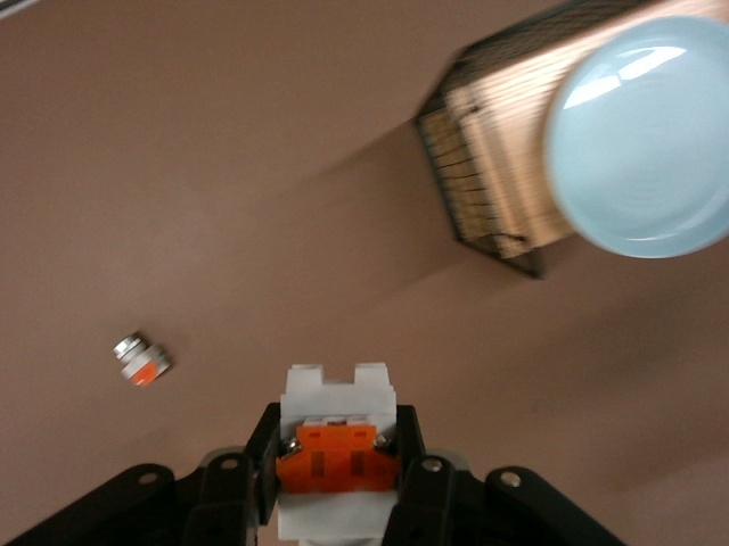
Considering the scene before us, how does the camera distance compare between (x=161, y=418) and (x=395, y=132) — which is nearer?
(x=395, y=132)

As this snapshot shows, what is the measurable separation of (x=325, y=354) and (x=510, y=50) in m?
0.394

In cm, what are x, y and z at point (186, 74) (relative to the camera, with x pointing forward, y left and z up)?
(50.1, 20.8, 23.3)

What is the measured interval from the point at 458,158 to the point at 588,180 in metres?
0.147

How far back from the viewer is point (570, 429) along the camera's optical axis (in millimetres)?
591

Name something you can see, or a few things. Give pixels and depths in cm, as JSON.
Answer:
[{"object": "red button", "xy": [144, 362], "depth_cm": 53.8}]

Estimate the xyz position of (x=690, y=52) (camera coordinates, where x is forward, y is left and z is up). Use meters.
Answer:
(0.348, -0.256, 0.179)

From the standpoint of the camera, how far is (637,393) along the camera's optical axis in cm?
58.0

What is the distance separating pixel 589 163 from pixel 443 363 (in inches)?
11.97

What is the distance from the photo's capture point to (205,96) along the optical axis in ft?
1.659

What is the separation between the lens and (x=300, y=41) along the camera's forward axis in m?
0.494

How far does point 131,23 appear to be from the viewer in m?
0.490

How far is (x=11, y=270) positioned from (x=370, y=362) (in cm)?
46.4

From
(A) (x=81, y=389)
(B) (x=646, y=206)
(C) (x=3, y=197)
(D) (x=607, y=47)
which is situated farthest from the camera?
(A) (x=81, y=389)

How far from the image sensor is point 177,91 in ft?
1.656

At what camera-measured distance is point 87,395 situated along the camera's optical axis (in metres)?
0.580

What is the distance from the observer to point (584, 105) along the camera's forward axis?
357mm
